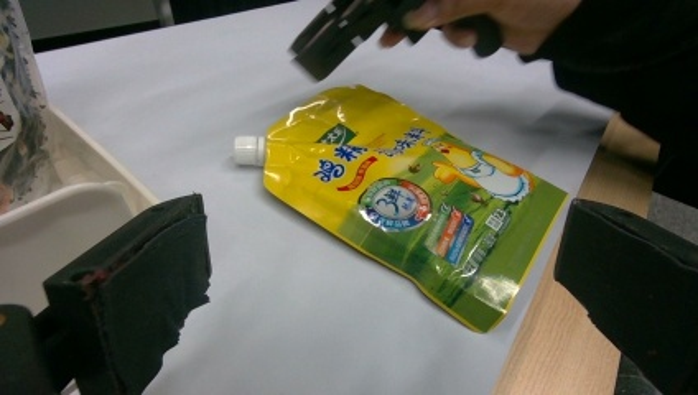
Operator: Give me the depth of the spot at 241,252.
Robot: Around 199 mm.
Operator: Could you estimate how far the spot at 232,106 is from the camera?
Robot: It's roughly 320 mm from the lens.
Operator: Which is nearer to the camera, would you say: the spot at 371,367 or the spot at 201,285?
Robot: It's the spot at 201,285.
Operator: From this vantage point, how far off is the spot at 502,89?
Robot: The camera is 391 mm from the spot at 502,89.
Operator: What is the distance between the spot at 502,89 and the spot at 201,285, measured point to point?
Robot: roughly 395 mm
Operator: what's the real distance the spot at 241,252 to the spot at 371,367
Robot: My estimate is 93 mm.
